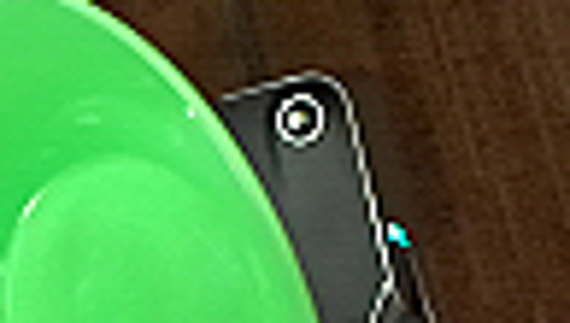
- Judging by depth only, is the lime green bowl seen at 20,267 nearer to the viewer than the spot at pixel 167,138?
= no
- Check if the spot at pixel 73,55 is closer to camera than the spot at pixel 525,120.
= yes
- Find out if the spot at pixel 437,214 is farther than 40cm from the camera
= yes
- What's the distance to the spot at pixel 138,284 from the camera position? (Unit: cm) Digits only.
= 16.0
- What distance is the spot at pixel 14,32 from the camera at? (Unit: cm) Digits only.
= 14.4
- how far between the lime green bowl seen at 20,267 and the spot at pixel 108,290
(Unit: cm) Digits only.
= 3.7
- In three-dimensional space, how far apart are the spot at pixel 437,214 and the spot at pixel 14,32? (Unit: cm) Digits only.
= 76.3
- What's the z-distance of the spot at pixel 108,290 from the camera? (Unit: cm) Digits only.
= 16.3
